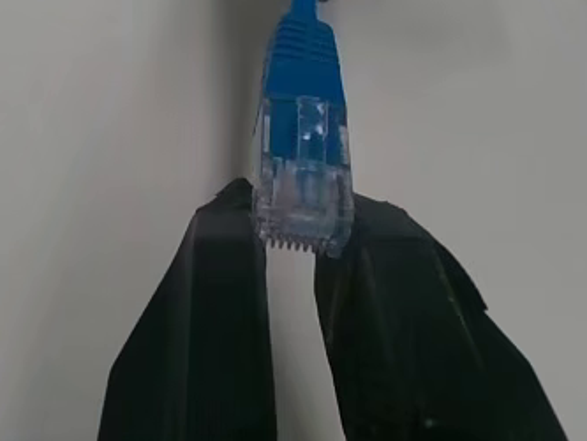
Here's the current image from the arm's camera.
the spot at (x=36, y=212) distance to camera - 14.6 cm
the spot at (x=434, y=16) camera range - 19.3 cm
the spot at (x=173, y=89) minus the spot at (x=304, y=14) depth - 5.2 cm
